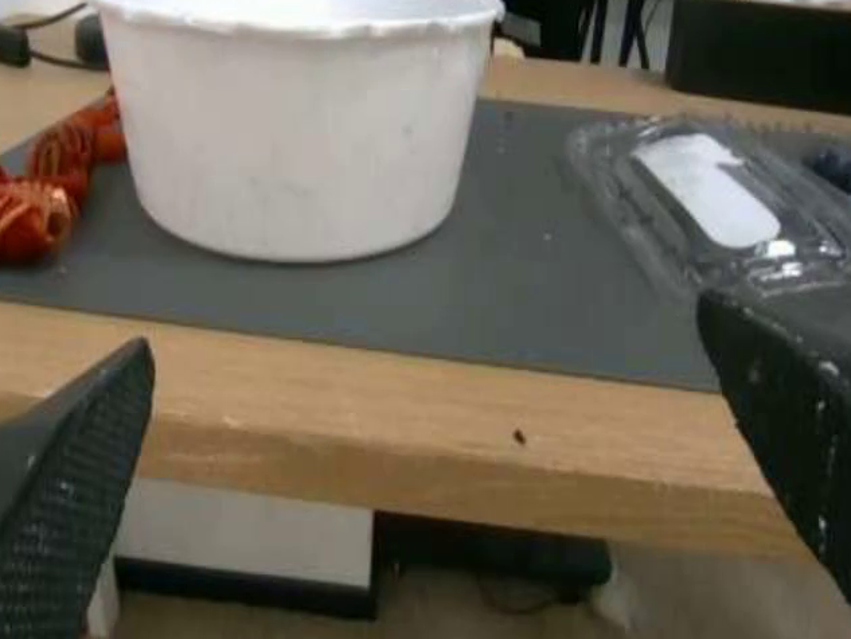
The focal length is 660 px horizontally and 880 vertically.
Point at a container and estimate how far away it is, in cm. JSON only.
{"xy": [297, 96], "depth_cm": 27.9}
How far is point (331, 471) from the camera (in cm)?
22.7
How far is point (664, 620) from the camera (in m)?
1.21
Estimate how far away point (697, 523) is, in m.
0.21
